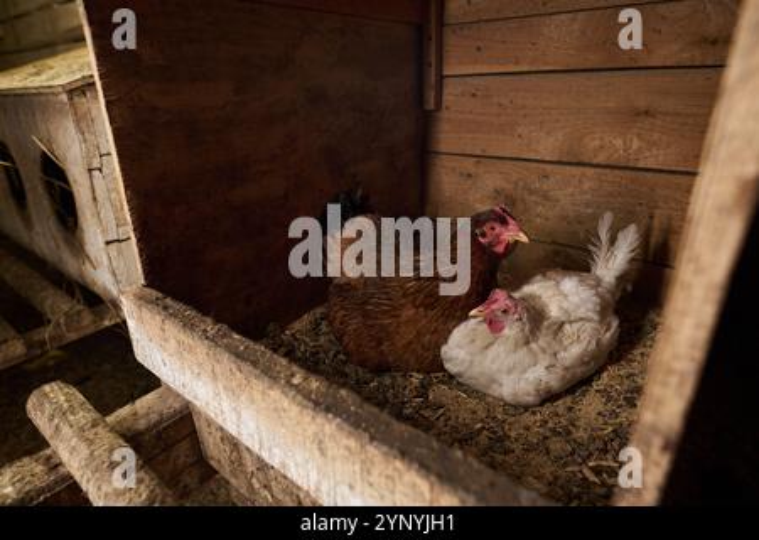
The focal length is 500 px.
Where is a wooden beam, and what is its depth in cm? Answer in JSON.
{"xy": [302, 417], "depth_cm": 57.1}
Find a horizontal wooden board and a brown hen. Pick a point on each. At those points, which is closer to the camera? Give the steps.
Horizontal wooden board: at (581, 115), depth ~ 103.2 cm
Brown hen: at (417, 302), depth ~ 88.4 cm
Comparison: 88.4 < 103.2
Closer to the camera: brown hen
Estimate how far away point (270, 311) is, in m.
1.029
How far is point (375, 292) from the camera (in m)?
0.909
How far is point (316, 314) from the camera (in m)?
1.109
